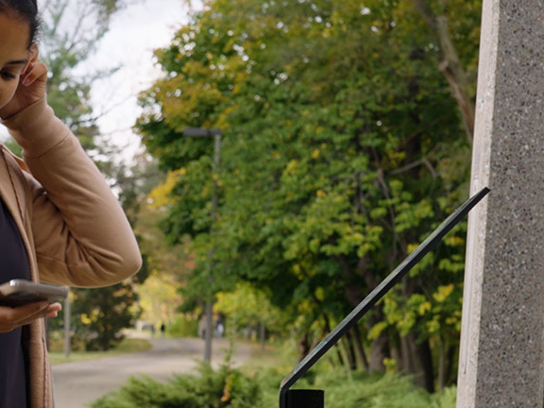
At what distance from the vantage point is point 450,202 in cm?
1690

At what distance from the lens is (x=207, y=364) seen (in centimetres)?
850

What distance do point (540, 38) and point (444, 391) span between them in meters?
6.24

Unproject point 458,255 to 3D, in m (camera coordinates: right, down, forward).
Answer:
(2.49, 0.71, 17.23)

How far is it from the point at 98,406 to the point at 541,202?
6.81 m

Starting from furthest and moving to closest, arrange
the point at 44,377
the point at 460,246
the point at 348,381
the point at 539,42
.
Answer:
the point at 460,246
the point at 348,381
the point at 539,42
the point at 44,377

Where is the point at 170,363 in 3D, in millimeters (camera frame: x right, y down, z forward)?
(-2946, 4651, 35520)

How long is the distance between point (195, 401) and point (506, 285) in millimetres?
5551

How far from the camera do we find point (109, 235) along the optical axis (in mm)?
2473

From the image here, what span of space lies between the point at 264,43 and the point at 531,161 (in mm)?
15350

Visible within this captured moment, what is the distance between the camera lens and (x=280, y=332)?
27.8 m

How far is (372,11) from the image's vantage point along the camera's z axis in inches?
704

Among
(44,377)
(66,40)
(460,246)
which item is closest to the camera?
(44,377)

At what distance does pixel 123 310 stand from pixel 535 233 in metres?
51.4

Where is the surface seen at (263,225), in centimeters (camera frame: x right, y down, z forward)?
(-14, 30, 1754)

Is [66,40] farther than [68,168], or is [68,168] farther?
[66,40]

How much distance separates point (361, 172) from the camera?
17444 mm

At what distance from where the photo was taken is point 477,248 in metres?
3.04

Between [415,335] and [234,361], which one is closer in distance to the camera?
[234,361]

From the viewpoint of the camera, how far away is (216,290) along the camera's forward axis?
18379 mm

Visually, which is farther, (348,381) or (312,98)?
(312,98)

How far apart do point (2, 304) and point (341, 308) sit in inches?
701

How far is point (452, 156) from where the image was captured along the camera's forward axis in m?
17.0
